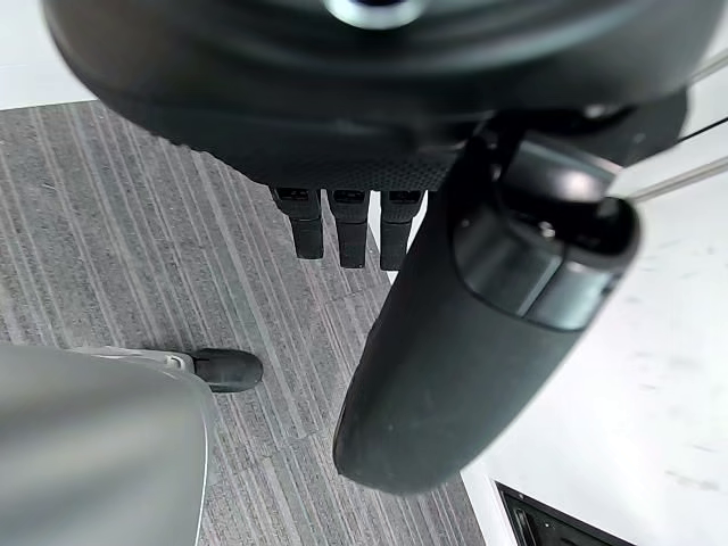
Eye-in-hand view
Q: Distance of the spot at (410, 447) from the lens, in centimetres?
A: 7.1 cm.
Q: I'm trying to tell which is farther from the camera, the spot at (439, 437) or the spot at (109, 523).
A: The spot at (109, 523).
Q: the spot at (273, 381) vs the spot at (315, 167), which is further away
A: The spot at (273, 381).
Q: Does the camera see the spot at (71, 390) at a greater distance than the spot at (280, 370)?
A: No.
Q: how far away is the spot at (315, 167) from the spot at (280, 370)
Use centimetres.
A: 61.0 cm.
